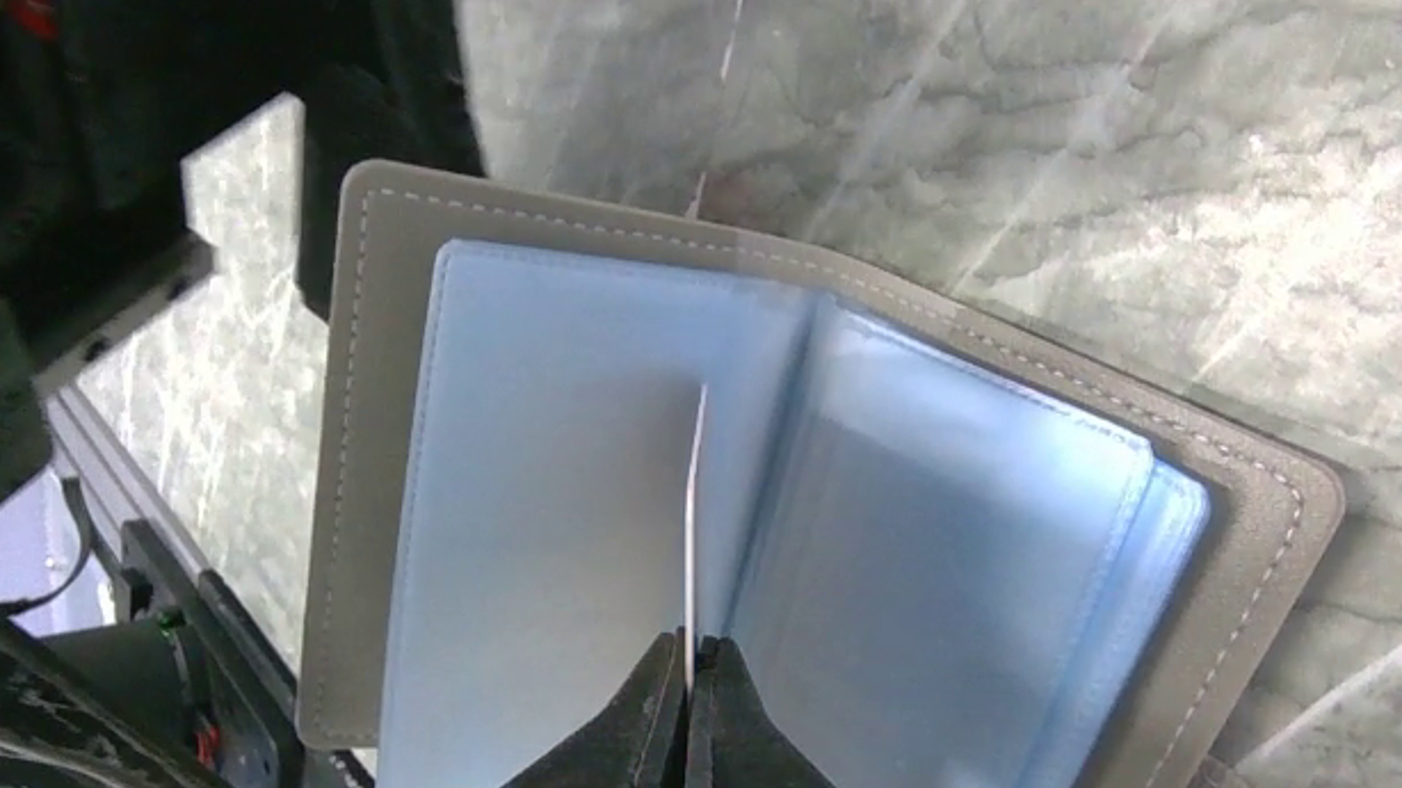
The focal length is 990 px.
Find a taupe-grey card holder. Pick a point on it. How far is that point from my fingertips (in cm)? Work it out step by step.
Where the fingertips would meet: pixel (696, 657), depth: about 14.9 cm
Taupe-grey card holder: pixel (519, 295), depth: about 14.7 cm
Ahead = object depth - fingertip depth = 14.7 - 14.9 = -0.2 cm
Right of the fingertips: about -2.6 cm
Down from the fingertips: about -5.4 cm
Total distance = sqrt(ahead^2 + right^2 + down^2) = sqrt((-0.2)^2 + (-2.6)^2 + (-5.4)^2) = 6.0 cm
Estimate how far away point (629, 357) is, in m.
0.156
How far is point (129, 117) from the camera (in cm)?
14.1
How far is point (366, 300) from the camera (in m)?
0.141
